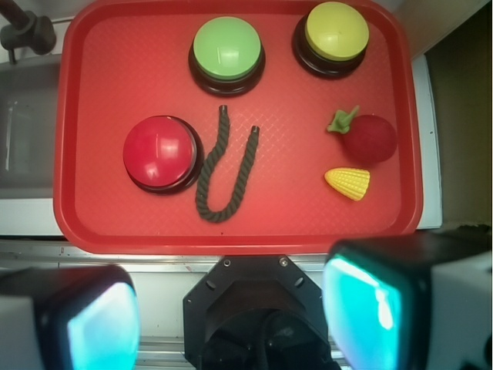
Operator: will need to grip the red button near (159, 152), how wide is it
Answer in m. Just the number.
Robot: 0.080
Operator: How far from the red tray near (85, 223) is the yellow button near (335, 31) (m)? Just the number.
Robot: 0.346
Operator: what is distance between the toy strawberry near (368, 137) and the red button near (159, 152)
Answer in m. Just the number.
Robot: 0.214
